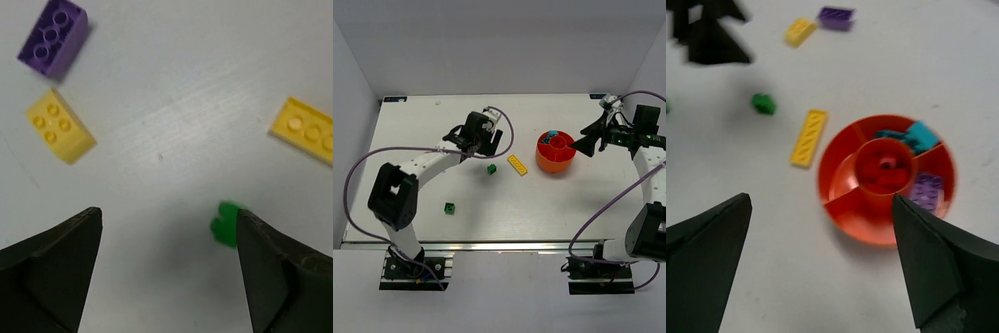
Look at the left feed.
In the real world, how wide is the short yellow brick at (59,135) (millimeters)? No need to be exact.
approximately 34 mm

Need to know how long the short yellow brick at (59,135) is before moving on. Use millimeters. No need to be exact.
approximately 58 mm

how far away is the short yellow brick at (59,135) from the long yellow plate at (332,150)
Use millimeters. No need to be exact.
approximately 224 mm

